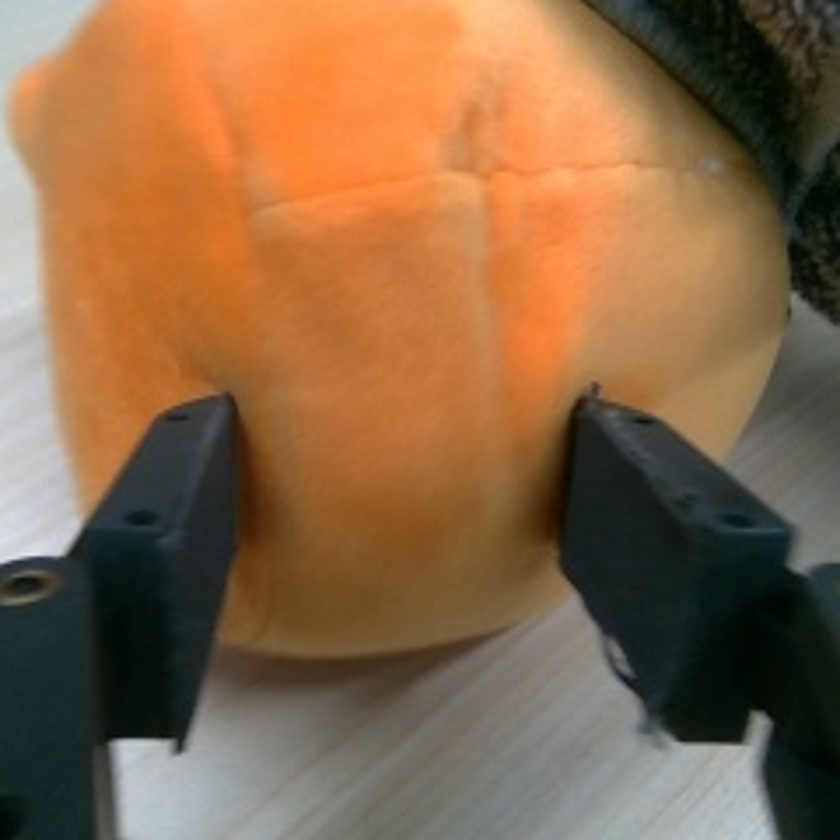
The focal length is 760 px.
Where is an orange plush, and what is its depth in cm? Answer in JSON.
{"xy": [411, 218], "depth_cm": 9.3}
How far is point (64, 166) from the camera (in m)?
0.111
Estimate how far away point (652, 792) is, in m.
0.135
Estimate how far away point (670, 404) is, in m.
0.119
